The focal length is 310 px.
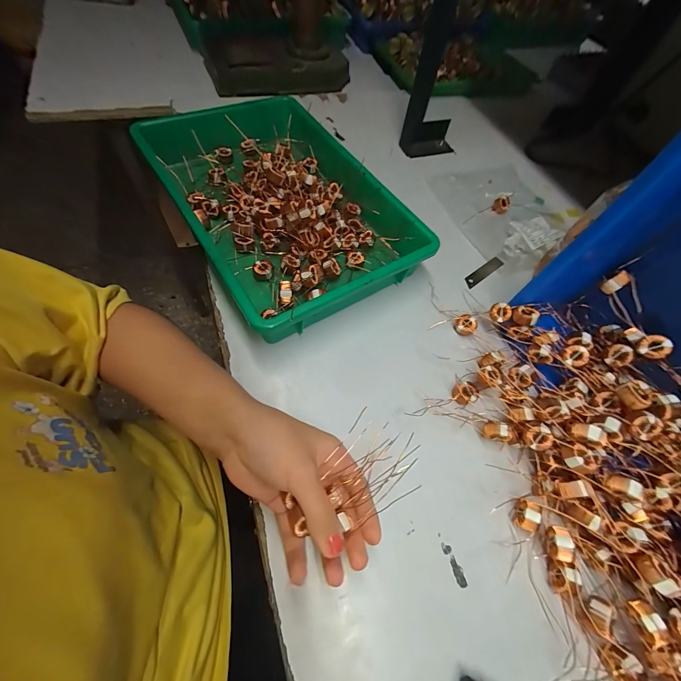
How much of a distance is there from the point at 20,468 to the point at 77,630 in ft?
0.342

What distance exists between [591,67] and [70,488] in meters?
1.211

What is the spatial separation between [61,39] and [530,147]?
3.605ft

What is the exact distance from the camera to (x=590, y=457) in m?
0.268

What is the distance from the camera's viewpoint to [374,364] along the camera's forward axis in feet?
1.147

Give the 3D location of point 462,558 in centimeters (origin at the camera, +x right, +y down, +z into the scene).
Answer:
(10.6, 19.0, 27.0)

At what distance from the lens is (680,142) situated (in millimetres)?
209

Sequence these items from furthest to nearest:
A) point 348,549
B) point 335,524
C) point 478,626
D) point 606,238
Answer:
1. point 606,238
2. point 478,626
3. point 348,549
4. point 335,524

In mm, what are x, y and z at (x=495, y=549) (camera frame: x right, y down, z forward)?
(139, 187, 276)

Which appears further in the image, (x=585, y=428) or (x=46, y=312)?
(x=585, y=428)

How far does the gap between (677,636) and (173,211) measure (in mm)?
1014

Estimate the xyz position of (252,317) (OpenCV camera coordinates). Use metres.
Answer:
(-0.083, -0.022, 0.292)

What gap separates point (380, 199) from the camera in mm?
409

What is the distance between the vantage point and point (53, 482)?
19.8 centimetres

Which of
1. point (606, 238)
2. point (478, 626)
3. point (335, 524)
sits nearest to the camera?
point (335, 524)

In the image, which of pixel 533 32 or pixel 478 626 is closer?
pixel 478 626

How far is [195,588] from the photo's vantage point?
301mm

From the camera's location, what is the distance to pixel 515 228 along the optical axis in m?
0.462

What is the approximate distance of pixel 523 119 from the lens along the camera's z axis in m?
0.683

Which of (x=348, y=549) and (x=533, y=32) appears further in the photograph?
(x=533, y=32)

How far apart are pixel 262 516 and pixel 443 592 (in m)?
0.163

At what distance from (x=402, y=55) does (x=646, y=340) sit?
2.574ft

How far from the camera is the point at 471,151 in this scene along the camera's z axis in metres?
0.577
